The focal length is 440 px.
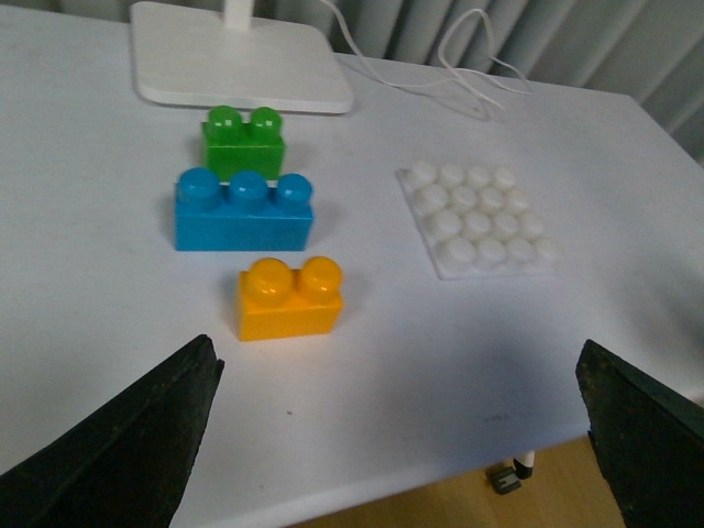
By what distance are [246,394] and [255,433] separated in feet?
0.081

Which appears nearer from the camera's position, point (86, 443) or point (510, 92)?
point (86, 443)

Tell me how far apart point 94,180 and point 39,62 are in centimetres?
16.8

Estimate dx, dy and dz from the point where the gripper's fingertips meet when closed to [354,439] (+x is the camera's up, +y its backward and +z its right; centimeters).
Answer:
(-8.5, -16.7, -0.8)

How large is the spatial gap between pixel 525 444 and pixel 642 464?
248 millimetres

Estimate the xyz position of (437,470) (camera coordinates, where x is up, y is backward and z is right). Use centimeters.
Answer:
(-12.5, -27.4, 5.4)

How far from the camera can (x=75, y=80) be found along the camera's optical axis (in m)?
0.399

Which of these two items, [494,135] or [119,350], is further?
[494,135]

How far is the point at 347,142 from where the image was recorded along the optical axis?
17.88 inches

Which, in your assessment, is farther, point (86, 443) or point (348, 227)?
point (348, 227)

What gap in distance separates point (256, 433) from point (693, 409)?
0.734ft

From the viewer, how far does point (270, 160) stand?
1.181 ft

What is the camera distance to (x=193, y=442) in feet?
0.292

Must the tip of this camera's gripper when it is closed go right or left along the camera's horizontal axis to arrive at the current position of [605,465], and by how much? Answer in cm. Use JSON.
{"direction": "right", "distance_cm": 4.2}

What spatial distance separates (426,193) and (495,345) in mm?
150

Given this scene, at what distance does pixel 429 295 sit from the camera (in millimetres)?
360

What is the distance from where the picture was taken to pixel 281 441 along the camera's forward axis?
0.840ft

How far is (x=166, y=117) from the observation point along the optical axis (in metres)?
0.401

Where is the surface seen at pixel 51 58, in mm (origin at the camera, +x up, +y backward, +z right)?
(199, -410, -283)

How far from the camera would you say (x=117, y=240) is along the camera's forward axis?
1.006ft

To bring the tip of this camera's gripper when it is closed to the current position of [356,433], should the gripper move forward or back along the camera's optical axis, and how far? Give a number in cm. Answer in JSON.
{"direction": "forward", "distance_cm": 17.0}

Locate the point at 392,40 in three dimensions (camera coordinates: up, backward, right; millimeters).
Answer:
(326, -619, 58)

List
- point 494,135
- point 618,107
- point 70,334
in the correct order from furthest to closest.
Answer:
point 618,107 > point 494,135 > point 70,334

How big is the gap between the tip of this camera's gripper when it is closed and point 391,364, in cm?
21.3

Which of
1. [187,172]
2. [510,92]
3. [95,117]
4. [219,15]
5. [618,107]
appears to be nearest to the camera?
[187,172]

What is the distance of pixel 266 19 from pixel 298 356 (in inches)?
17.44

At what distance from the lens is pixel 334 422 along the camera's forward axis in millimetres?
272
